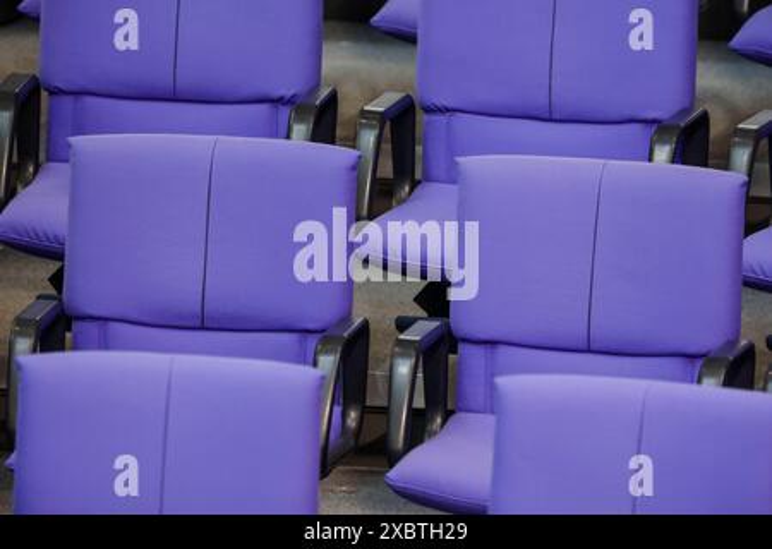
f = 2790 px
the spot at pixel (28,93) depth value: 18.3 ft
deeper of the chair armrest located at (345,380) and the chair backrest located at (167,436): the chair armrest
the purple chair located at (570,301) depth: 16.0 ft
Euclidean distance the chair backrest located at (167,436) to the chair armrest located at (345,380): 2.6 ft
depth at the spot at pixel (277,306): 16.2 ft
camera range to the spot at pixel (14,211): 17.7 ft
3D distance between the purple chair located at (570,301) and the spot at pixel (14,211): 3.9 ft
